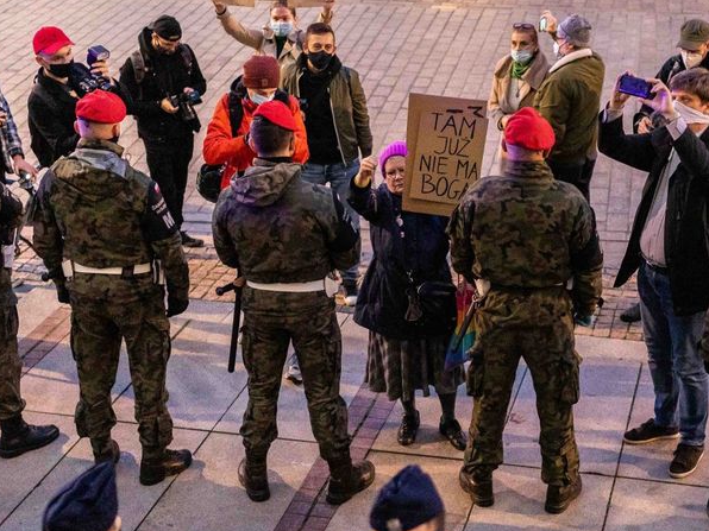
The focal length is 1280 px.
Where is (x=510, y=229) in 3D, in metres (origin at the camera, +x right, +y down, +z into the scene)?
(0.71, -0.16, 5.82)

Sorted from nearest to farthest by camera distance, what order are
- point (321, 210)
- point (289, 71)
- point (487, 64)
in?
point (321, 210) → point (289, 71) → point (487, 64)

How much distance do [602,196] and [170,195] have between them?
3385 millimetres

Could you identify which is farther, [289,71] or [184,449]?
[289,71]

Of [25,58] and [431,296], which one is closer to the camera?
[431,296]

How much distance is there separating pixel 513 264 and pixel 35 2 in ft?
37.5

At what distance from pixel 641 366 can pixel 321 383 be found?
2.37 m

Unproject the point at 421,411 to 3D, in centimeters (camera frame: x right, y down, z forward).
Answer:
(40, 87, 761)

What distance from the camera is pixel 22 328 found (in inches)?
343

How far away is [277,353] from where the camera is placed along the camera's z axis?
21.1 feet

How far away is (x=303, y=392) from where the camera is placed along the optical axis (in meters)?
7.63

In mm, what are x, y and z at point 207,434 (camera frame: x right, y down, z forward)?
(-810, 942, 7327)

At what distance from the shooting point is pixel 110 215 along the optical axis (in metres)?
6.37

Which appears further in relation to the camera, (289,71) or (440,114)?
(289,71)

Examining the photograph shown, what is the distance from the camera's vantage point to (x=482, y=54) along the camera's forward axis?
43.8 feet

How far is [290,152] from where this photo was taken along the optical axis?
20.5 ft

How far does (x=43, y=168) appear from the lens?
964cm

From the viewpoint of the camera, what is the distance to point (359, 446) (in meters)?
7.18

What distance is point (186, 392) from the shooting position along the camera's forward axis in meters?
7.79

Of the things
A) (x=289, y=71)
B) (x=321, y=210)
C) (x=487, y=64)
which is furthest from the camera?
(x=487, y=64)

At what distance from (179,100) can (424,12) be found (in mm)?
6633

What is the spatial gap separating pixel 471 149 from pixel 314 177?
2477mm

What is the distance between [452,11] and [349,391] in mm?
8312
